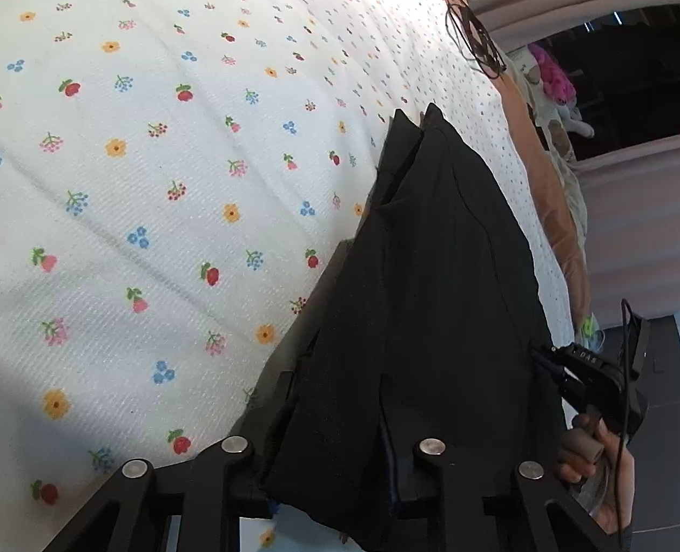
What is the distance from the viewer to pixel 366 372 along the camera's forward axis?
10.7 cm

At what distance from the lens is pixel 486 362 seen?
224 mm

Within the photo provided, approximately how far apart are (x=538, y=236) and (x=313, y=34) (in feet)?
2.135

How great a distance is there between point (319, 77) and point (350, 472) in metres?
0.197

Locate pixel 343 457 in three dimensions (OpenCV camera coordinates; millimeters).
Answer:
(1, 53, 86)

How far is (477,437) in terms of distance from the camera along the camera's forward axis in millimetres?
198

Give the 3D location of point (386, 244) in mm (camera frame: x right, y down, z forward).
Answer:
(24, -16, 165)

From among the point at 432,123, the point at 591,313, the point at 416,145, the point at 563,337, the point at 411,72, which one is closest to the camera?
the point at 416,145

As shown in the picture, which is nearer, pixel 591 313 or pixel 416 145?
pixel 416 145

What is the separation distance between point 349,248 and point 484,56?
685 mm

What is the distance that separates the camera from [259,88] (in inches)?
5.28

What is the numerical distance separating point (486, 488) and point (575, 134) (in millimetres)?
1837

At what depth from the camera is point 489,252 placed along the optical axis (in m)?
0.268

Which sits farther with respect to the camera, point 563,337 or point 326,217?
point 563,337

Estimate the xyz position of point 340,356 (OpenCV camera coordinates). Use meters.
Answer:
(0.000, 0.027, 0.109)

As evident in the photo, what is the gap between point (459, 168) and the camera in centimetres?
26.3

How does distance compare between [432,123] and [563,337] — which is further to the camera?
[563,337]

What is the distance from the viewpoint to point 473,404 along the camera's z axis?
200 millimetres

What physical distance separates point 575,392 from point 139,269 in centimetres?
37.6

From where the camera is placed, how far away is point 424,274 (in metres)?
0.182

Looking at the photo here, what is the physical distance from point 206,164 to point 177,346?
2.48 inches

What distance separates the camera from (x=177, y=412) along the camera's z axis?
81mm

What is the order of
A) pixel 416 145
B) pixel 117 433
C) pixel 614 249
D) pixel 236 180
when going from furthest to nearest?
pixel 614 249
pixel 416 145
pixel 236 180
pixel 117 433
